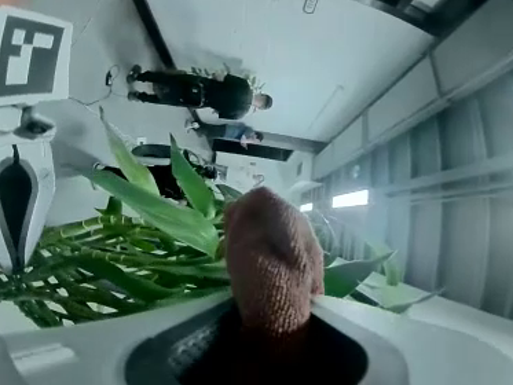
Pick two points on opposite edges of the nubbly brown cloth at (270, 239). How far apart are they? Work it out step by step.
True size ≈ 6.5 cm
Edges: (258, 187), (291, 332)
Size in pixels = √((291 − 258)² + (332 − 187)²) = 149 px
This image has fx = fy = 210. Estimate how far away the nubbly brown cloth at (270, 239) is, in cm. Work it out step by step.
Distance from the camera = focal length × true size ÷ size in pixels = 210 × 6.5 ÷ 149 = 9.2 cm
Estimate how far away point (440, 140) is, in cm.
187.2
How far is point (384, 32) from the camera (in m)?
1.80
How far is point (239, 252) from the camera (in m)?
0.09
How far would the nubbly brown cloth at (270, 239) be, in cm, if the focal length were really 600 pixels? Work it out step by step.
Distance from the camera = focal length × true size ÷ size in pixels = 600 × 6.5 ÷ 149 = 26.2 cm
